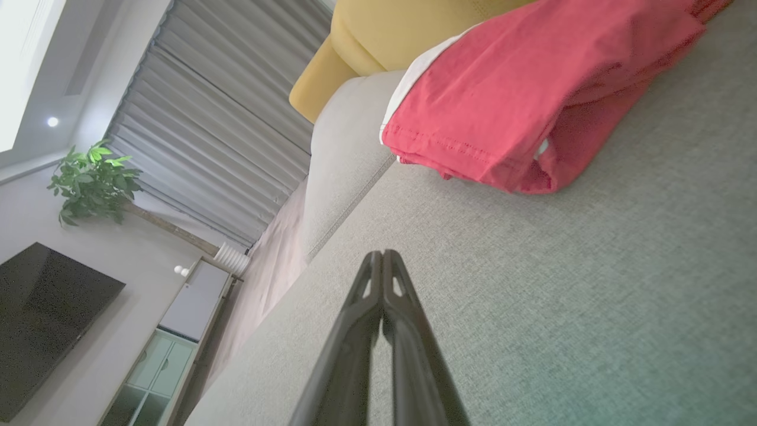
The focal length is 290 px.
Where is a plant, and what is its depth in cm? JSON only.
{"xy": [96, 184], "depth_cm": 264.3}
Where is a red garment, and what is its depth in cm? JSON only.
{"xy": [542, 77], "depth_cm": 15.9}
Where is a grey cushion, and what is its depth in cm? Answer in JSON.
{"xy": [350, 160], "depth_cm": 68.4}
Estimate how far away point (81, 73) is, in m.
2.650
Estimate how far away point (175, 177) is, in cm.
347.5
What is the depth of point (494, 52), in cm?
20.2
